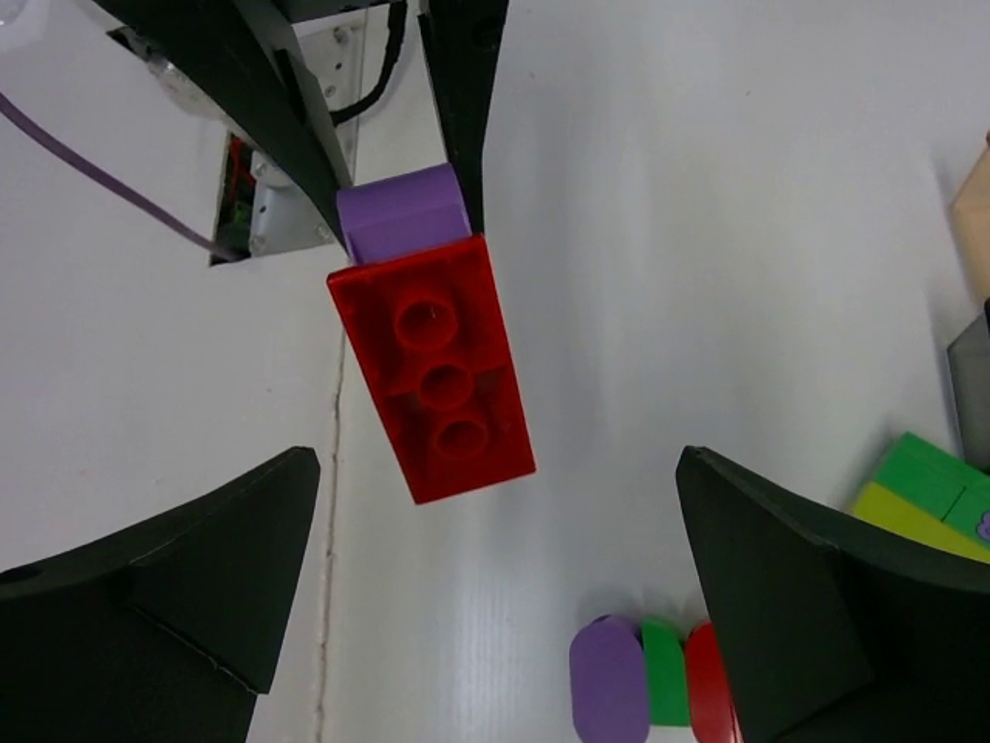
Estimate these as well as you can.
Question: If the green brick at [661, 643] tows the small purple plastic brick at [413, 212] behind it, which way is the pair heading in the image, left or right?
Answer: right

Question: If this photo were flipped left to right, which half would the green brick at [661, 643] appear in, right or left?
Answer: left

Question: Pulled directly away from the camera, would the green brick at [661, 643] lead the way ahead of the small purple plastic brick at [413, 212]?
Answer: yes

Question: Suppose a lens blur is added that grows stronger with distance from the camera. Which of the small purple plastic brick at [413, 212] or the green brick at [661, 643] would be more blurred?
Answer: the green brick

